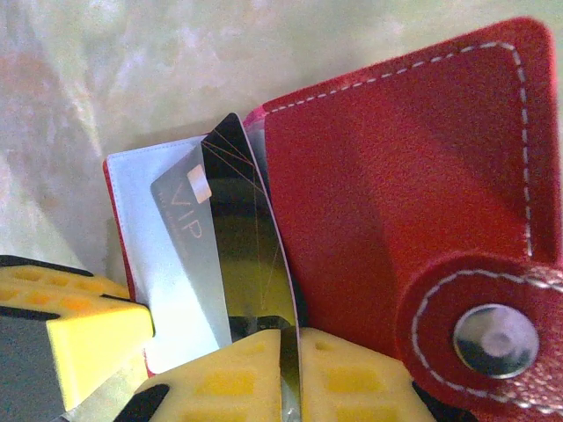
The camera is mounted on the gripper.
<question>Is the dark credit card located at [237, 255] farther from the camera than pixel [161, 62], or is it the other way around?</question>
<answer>pixel [161, 62]</answer>
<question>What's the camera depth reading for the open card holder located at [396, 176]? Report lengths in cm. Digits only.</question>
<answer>7.3</answer>
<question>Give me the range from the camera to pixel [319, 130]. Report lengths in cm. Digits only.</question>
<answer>8.2</answer>
